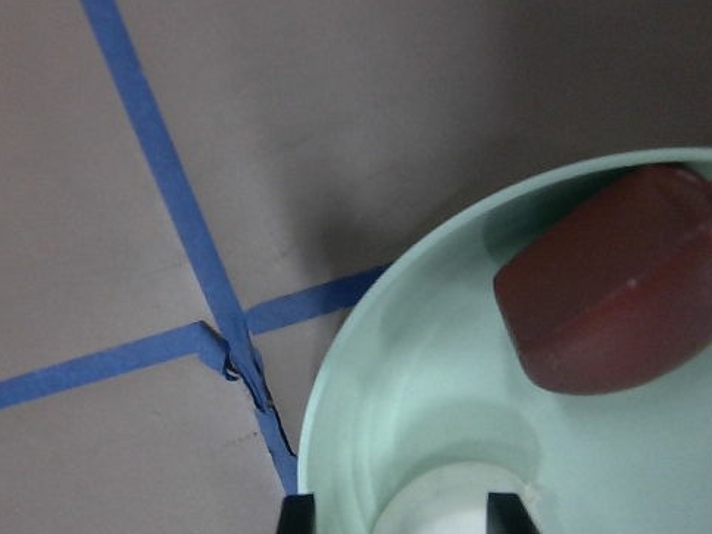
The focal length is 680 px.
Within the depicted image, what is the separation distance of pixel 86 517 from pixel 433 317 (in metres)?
0.149

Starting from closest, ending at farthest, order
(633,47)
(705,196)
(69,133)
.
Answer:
(705,196)
(633,47)
(69,133)

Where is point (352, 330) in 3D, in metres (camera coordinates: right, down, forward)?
(-0.001, 0.017, 0.186)

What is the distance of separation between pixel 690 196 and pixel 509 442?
0.317 feet

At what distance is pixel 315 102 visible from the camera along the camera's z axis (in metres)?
0.200

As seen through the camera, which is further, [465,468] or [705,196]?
[465,468]

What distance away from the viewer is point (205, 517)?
0.786 ft

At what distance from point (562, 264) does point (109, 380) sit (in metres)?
0.153

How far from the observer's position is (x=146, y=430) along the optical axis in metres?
0.233

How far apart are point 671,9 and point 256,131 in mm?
118

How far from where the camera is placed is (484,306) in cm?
20.4

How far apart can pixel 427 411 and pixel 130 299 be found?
0.337 feet

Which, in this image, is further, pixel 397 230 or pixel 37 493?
pixel 37 493

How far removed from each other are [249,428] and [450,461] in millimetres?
68

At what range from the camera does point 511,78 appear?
193 millimetres

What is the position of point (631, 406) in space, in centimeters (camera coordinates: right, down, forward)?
(8.5, 4.3, 20.9)

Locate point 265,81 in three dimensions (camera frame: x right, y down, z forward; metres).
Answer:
(-0.026, -0.054, 0.200)

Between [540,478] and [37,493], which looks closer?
[540,478]

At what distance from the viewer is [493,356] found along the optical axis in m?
0.209

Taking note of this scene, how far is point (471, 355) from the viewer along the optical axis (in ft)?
0.687

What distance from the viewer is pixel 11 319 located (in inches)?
8.96

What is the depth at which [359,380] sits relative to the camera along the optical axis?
20.5 centimetres

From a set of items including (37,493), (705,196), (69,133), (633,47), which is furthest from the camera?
(37,493)
